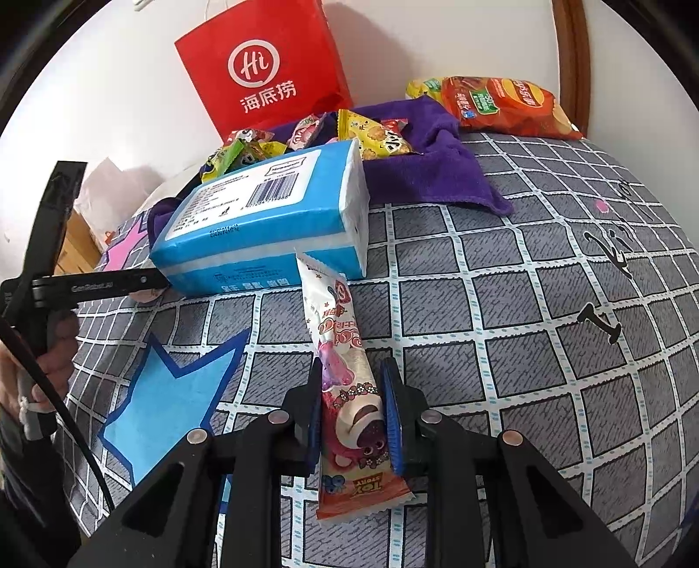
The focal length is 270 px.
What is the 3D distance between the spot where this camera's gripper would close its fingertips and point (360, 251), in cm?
6.4

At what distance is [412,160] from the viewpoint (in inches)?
6.94

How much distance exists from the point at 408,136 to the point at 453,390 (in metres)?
0.281

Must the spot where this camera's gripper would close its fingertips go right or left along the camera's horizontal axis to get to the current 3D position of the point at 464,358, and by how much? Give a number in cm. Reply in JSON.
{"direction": "right", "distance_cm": 5.1}

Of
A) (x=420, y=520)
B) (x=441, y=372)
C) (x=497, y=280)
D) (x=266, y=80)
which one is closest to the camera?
(x=420, y=520)

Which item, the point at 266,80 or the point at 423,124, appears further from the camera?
the point at 266,80

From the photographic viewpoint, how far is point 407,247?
17.0cm

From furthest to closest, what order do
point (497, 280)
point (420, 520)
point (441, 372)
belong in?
point (497, 280)
point (441, 372)
point (420, 520)

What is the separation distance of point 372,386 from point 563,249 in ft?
0.497

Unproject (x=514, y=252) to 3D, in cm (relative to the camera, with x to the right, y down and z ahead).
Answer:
(10.0, -2.8, 14.6)

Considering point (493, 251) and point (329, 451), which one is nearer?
point (329, 451)

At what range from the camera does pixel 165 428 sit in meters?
0.123

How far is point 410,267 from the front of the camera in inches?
6.26

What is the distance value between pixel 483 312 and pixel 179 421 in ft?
0.615

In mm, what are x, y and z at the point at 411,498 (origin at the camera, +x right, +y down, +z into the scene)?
(21, 75, 79)

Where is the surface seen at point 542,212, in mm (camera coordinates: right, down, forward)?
(141, -64, 159)

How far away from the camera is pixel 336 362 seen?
0.333 ft

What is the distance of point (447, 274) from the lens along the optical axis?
0.492 ft

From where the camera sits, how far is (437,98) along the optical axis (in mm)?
294

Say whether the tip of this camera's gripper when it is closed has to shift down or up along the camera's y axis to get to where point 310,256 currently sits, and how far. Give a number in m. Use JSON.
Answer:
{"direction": "up", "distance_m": 0.059}

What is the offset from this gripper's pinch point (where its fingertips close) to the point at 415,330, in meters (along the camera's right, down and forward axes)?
(0.030, -0.020, 0.005)

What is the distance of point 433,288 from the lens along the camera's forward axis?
0.480 feet

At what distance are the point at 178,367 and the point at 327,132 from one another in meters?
0.328

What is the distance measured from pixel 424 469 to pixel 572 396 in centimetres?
8.2

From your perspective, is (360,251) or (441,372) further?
(360,251)

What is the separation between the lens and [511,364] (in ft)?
0.357

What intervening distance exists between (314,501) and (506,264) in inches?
6.36
